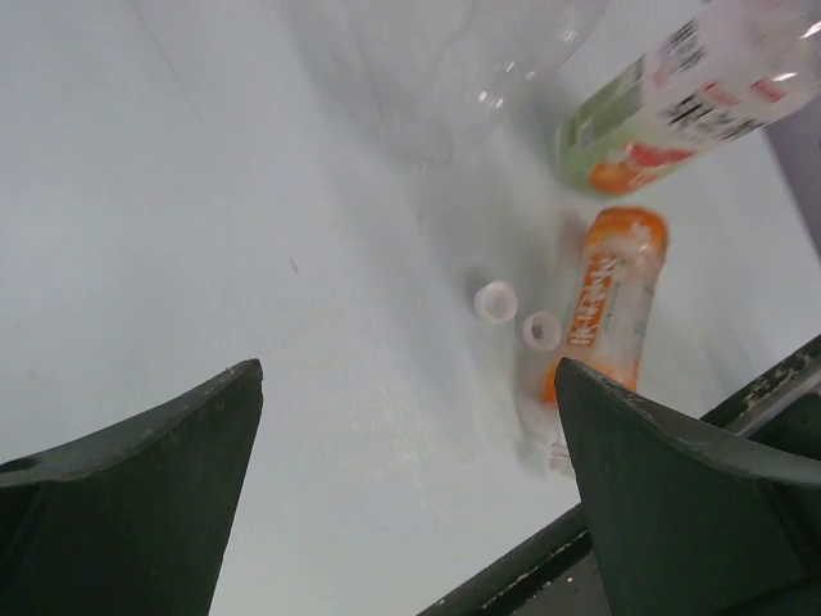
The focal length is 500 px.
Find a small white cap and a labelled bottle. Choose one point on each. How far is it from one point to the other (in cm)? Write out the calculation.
Small white cap: pixel (494, 302), depth ≈ 38.6 cm
Labelled bottle: pixel (739, 67), depth ≈ 31.2 cm
Gap in the image plane ≈ 20.4 cm
Depth gap = 38.6 − 31.2 = 7.4 cm
Distance = √(gap in the image plane² + depth gap²) = √(20.4² + 7.4²) = 21.7 cm
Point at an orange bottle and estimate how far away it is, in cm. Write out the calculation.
Position in the image: (625, 244)
Edges: (575, 300), (647, 318)
Size in the image = √((647 − 575)² + (318 − 300)²) = 74 px
Real size ≈ 5.4 cm
Depth = focal length × real size / size in the image = 500 × 5.4 / 74 = 36.5 cm
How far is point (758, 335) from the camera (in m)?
0.531
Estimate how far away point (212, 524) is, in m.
0.112
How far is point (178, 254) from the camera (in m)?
0.300
